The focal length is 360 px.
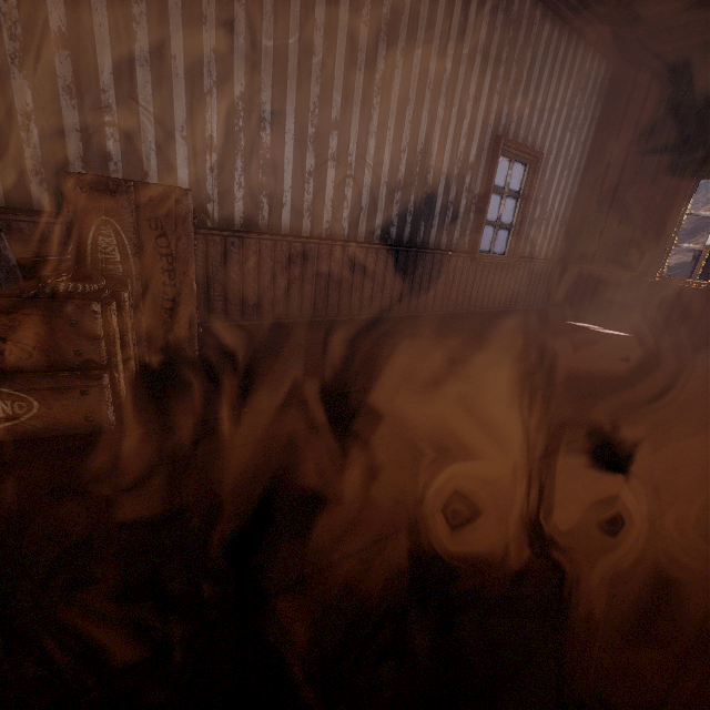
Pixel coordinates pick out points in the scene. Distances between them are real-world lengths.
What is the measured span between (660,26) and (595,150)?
148 centimetres

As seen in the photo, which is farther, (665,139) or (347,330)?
(665,139)

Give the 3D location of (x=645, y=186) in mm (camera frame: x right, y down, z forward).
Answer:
(4303, -2493, 5266)

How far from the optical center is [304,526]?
125 cm

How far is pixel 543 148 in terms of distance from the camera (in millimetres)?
5129

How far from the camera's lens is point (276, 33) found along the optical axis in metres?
2.83

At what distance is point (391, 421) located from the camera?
2018mm

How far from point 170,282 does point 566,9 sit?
18.9ft

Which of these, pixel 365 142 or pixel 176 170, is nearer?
pixel 176 170

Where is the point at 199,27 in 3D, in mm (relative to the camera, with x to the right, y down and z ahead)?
(-1121, -2357, 2553)

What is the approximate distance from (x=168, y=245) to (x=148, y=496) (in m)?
1.46

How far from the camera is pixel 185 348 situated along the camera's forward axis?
2357 millimetres

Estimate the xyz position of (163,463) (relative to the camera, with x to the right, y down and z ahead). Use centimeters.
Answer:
(-80, 45, 148)

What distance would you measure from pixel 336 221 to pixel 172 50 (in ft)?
5.84

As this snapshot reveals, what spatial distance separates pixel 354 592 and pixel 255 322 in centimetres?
285

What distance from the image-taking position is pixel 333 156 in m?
3.43

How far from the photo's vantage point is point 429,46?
3605mm

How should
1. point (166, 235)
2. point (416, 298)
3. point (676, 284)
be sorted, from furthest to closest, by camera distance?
point (676, 284) → point (416, 298) → point (166, 235)

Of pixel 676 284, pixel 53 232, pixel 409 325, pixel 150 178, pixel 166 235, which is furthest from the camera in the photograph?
pixel 676 284

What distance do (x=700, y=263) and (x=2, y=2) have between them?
7381 mm

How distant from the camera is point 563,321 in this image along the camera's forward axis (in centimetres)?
556

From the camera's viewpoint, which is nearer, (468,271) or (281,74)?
(281,74)

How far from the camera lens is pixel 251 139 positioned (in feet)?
9.78
